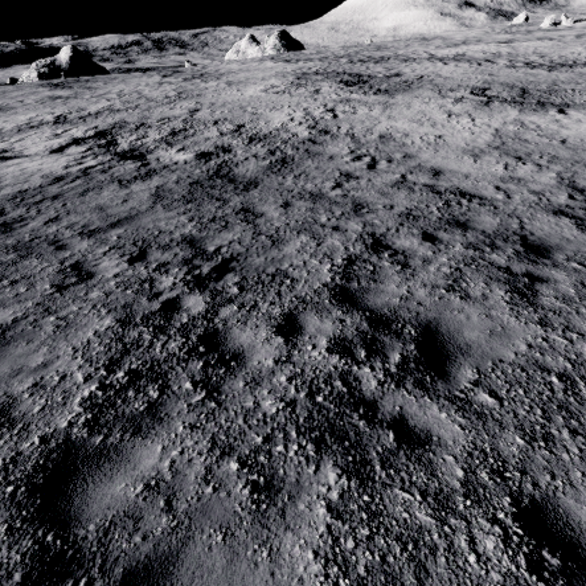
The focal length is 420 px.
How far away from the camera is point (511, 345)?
5.10 meters

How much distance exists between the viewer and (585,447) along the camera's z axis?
3.72m

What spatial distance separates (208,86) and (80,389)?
44.2m

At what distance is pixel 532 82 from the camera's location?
2650 centimetres

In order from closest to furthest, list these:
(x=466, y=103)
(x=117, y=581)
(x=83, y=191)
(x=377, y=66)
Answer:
(x=117, y=581) < (x=83, y=191) < (x=466, y=103) < (x=377, y=66)

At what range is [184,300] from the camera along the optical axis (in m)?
6.79

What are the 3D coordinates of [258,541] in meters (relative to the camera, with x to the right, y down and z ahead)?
(-0.23, 1.81, 3.26)

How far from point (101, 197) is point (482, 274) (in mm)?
10826

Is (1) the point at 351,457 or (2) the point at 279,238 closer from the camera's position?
(1) the point at 351,457

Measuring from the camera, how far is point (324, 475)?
372 centimetres

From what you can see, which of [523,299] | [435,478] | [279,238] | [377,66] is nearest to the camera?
[435,478]

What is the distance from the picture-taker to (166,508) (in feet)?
11.7

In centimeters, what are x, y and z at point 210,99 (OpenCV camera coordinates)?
(-638, -1537, 3329)

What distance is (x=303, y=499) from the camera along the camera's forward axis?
354 cm

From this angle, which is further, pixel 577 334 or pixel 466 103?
pixel 466 103

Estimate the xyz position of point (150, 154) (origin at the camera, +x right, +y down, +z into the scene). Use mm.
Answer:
(-6084, -6054, 18536)

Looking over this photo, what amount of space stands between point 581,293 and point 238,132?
1834cm

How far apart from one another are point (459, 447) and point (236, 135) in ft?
63.8

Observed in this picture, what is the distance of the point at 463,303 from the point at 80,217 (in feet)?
31.5

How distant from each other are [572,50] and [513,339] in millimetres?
51551

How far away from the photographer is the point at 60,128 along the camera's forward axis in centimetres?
2714

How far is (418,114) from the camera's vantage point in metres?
20.8

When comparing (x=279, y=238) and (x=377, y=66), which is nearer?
(x=279, y=238)
